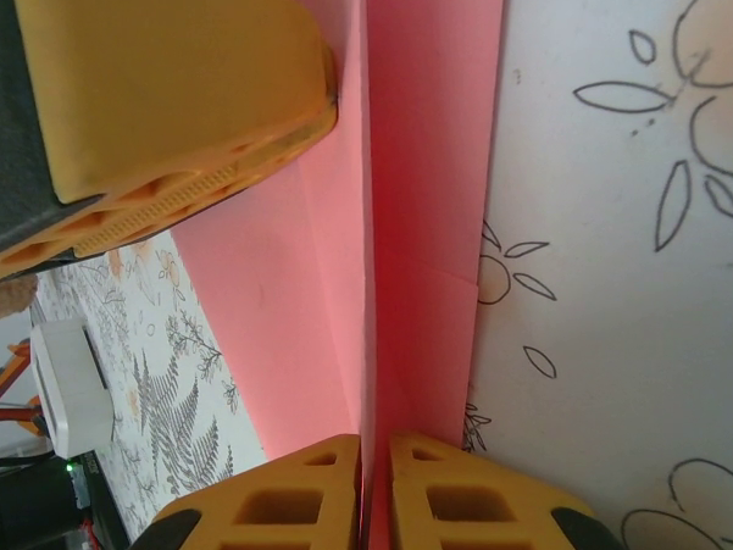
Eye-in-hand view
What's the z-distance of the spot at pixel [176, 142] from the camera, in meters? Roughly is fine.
0.06 meters
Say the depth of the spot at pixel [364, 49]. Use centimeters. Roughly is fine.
8 centimeters
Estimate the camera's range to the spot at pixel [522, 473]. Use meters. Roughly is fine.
0.08 meters
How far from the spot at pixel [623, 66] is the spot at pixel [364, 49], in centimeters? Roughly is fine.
4 centimeters
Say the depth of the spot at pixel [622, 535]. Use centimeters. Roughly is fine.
6 centimeters
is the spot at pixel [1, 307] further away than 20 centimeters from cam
Yes
